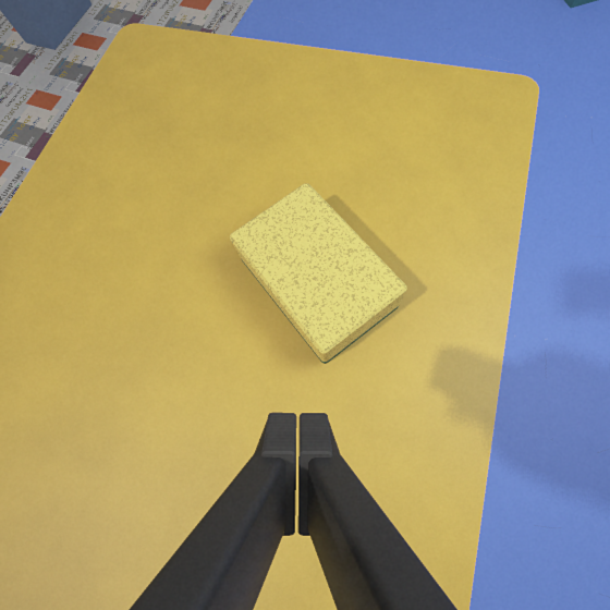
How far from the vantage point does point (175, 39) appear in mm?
383

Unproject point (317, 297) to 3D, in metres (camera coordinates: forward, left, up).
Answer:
(0.235, -0.008, 0.005)

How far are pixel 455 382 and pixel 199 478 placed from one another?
181 millimetres

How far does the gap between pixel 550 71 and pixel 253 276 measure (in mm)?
325

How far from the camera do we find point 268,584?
0.713 ft

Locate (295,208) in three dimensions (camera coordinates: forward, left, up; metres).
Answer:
(0.258, 0.007, 0.068)

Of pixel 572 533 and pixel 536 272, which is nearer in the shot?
pixel 572 533

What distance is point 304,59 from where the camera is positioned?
35.9 centimetres

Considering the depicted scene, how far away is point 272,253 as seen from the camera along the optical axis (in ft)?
0.813

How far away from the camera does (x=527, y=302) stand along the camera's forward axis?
0.262m

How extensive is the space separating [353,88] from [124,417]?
340 millimetres

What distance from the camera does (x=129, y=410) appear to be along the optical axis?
0.848ft

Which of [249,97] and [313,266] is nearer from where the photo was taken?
[313,266]

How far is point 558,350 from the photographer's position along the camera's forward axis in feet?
0.817

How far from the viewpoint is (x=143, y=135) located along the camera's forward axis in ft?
1.124

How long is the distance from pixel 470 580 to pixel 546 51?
1.416 feet

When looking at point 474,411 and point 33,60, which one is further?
point 33,60
